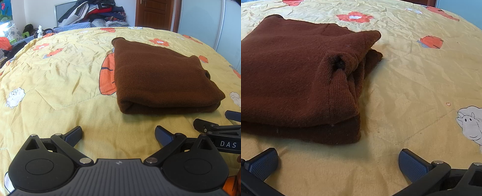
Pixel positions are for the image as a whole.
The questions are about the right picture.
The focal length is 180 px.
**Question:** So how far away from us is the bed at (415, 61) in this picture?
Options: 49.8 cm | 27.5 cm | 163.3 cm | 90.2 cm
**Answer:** 27.5 cm

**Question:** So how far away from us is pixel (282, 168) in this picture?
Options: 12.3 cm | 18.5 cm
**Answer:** 12.3 cm

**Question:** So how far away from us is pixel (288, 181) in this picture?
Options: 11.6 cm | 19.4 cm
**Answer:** 11.6 cm

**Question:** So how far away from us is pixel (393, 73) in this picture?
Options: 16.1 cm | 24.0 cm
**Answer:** 24.0 cm

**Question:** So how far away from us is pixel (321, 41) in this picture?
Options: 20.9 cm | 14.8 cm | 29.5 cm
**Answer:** 20.9 cm

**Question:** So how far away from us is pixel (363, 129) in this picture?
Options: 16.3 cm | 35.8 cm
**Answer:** 16.3 cm

